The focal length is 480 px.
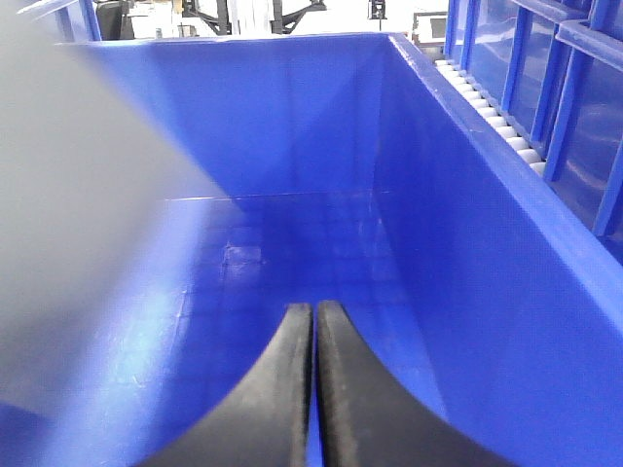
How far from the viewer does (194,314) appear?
385 mm

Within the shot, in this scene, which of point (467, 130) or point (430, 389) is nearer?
point (467, 130)

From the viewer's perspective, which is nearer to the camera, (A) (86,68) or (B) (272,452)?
(B) (272,452)

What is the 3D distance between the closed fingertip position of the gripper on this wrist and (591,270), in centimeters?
10.3

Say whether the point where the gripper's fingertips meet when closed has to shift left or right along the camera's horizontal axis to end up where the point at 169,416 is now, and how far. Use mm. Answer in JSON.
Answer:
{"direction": "left", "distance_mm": 90}

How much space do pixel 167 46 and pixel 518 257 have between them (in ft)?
1.229

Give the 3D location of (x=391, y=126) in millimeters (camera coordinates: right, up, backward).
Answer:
(72, 83, -438)

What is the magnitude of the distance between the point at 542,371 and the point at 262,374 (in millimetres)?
145

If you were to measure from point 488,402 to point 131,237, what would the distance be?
0.362 meters

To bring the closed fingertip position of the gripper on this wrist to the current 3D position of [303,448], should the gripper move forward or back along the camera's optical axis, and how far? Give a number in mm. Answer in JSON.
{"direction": "back", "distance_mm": 52}

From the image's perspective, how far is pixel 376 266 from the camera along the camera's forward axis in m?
0.428

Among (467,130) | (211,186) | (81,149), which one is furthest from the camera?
(211,186)

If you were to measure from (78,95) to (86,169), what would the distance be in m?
0.072

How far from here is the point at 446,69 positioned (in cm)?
90.6

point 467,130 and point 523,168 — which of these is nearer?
point 523,168

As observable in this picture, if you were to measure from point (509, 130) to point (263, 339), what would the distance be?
0.482m

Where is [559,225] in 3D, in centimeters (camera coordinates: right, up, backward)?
(9.4, -0.2, -18.7)

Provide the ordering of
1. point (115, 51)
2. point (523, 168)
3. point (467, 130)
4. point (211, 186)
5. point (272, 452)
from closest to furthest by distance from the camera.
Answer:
1. point (272, 452)
2. point (523, 168)
3. point (467, 130)
4. point (115, 51)
5. point (211, 186)

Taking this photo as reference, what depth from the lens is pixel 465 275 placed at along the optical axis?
266 millimetres

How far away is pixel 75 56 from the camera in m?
0.453

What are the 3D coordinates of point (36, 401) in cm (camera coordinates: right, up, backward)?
(-18.1, -12.0, -32.2)

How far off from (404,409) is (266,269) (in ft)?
1.188

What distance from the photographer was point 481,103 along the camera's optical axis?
74.8cm

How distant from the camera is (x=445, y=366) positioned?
30.4 centimetres

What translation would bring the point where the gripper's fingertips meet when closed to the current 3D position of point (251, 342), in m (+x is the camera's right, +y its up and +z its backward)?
(-0.045, -0.061, -0.238)

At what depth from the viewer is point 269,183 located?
0.532 m

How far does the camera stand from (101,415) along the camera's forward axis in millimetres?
311
